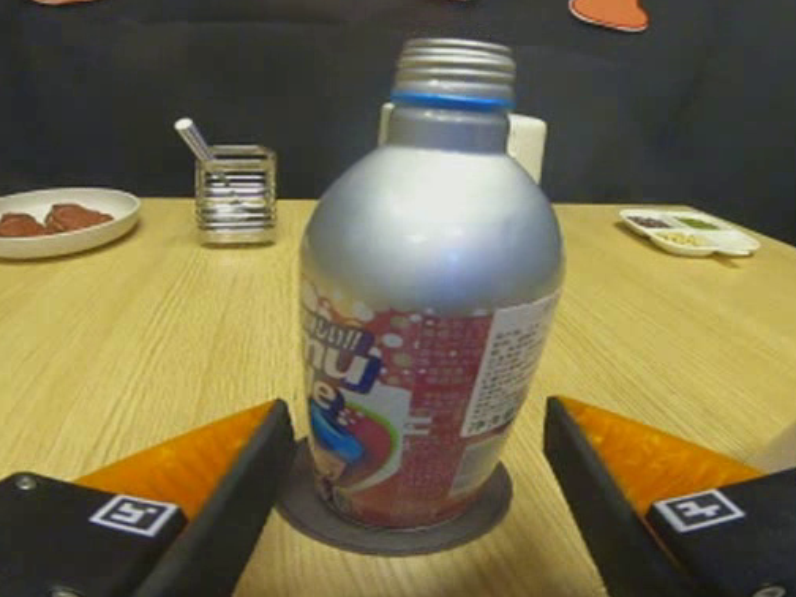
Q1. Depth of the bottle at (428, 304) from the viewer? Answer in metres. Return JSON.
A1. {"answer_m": 0.098}

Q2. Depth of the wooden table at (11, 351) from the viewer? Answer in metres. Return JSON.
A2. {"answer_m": 0.212}

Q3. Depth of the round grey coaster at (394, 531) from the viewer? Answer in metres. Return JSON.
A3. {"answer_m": 0.137}

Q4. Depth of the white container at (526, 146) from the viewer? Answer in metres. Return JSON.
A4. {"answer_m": 0.393}

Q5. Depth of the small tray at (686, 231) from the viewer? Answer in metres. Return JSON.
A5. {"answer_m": 0.567}

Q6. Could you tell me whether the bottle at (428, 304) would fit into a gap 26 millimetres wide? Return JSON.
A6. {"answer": false}

